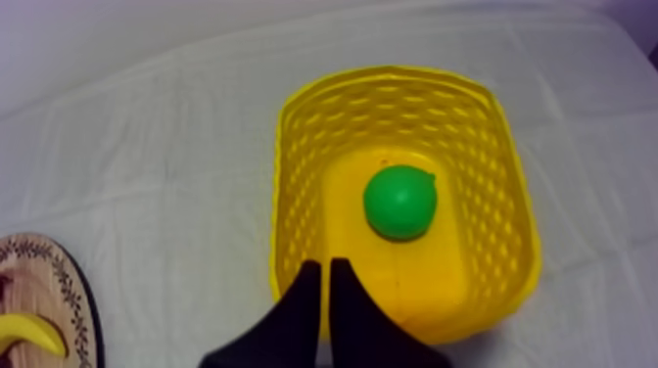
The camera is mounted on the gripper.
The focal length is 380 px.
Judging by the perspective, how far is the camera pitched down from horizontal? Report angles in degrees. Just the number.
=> 61
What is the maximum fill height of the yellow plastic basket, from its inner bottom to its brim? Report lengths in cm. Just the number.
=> 10
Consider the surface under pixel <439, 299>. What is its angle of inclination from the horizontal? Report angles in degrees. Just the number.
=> 5
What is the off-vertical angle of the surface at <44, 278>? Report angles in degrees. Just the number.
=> 82
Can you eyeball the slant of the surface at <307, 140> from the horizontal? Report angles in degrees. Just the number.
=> 78
